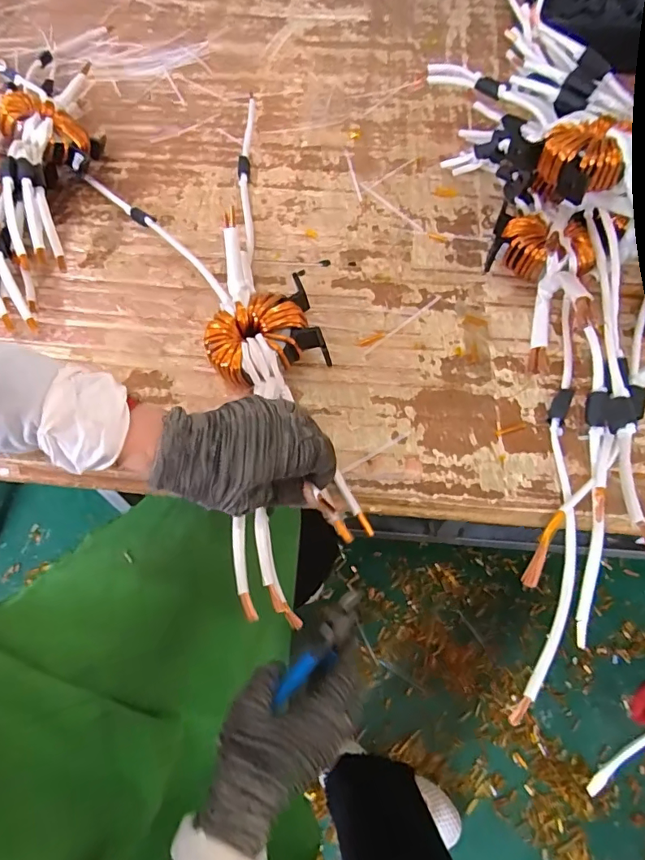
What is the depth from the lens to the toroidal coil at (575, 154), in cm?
45.3
